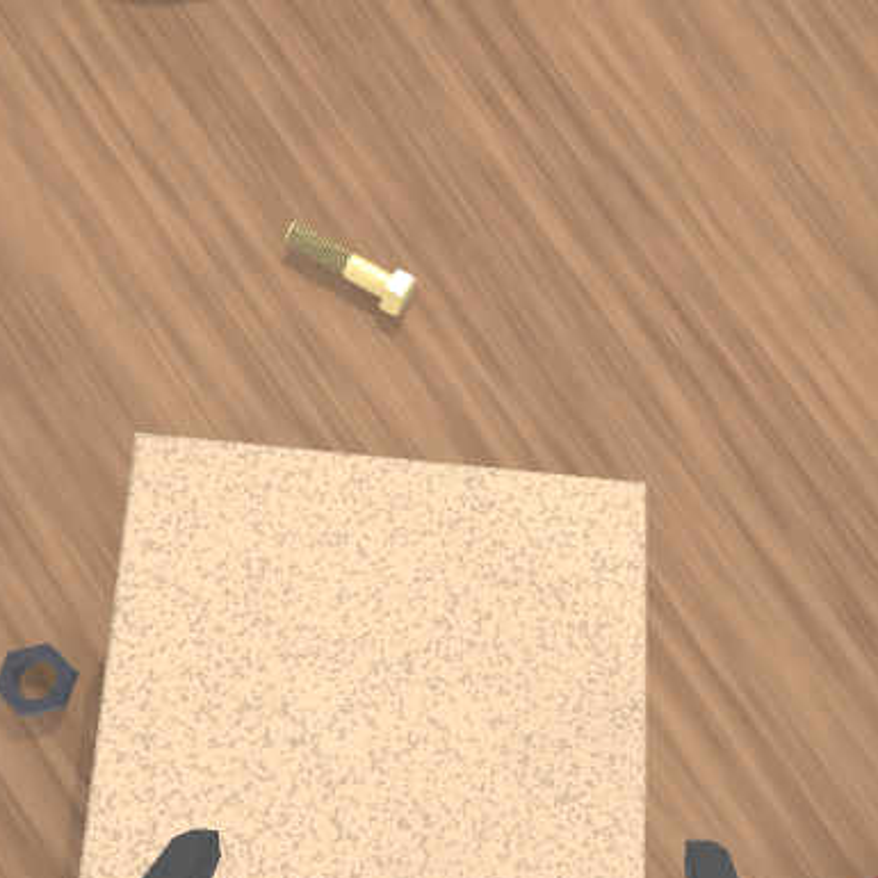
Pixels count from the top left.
Question: how far do the fingers have to go forward to get to the bolt
Answer: approximately 0.22 m

Question: Quick one: fingertip distance to the box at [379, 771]?
Answer: approximately 0.12 m

Question: For the hand to aim right at the bolt, up or down according to its camera?
Answer: up

Question: Please say distance from gripper finger tip until the nut.
Answer: approximately 0.20 m

Question: how far sideways is the bolt from the tool tip
Answer: left by 0.05 m

